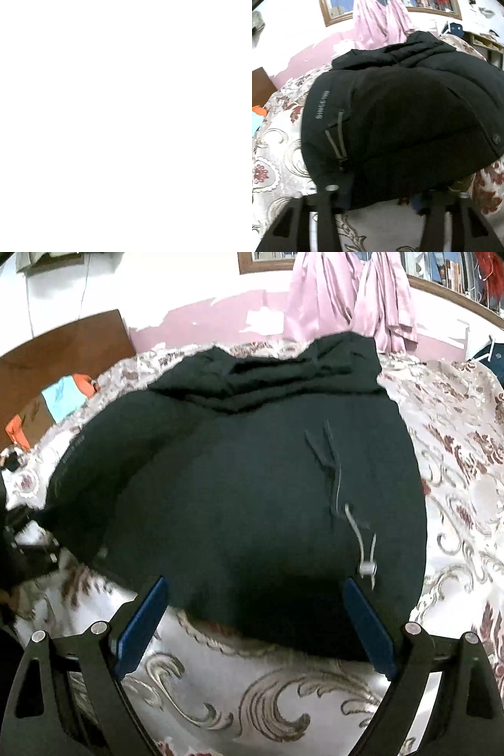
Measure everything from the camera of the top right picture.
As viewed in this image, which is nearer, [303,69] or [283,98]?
[283,98]

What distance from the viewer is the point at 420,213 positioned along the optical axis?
0.060m

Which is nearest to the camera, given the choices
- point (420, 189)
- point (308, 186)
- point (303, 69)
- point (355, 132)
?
point (420, 189)

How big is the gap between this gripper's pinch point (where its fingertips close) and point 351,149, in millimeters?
38

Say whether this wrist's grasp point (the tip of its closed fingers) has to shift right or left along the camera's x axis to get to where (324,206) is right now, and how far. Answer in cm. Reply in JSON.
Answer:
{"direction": "left", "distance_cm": 3.5}

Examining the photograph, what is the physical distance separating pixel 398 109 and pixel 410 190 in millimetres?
94

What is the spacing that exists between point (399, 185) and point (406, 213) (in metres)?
0.046

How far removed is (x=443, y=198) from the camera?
0.195 ft

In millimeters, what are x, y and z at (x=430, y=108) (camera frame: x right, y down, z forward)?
(63, -22, 133)

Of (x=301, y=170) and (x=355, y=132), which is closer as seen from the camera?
(x=355, y=132)

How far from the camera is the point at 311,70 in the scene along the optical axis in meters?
0.910

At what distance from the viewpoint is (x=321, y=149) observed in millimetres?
123

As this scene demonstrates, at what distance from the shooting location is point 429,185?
0.256 ft

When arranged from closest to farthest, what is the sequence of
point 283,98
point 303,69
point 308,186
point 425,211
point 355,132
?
point 425,211, point 355,132, point 308,186, point 283,98, point 303,69

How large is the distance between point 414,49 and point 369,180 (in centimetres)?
41.2

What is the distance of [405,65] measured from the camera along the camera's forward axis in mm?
346

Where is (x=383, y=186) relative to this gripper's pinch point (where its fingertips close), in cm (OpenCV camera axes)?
(0.2, 0.6, -3.8)

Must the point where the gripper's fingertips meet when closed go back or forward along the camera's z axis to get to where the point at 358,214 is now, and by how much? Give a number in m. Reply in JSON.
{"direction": "back", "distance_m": 0.020}

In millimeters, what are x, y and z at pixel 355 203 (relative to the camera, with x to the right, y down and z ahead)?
(-20, 67, 88)

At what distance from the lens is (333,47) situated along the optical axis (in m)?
1.017

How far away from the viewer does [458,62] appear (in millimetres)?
246

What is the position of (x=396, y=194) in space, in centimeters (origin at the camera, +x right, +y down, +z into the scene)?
(1.5, 5.6, 8.5)

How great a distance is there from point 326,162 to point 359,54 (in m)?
0.462

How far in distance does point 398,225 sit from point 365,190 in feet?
0.185

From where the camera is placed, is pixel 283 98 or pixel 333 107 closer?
pixel 333 107

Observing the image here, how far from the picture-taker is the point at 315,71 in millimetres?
869
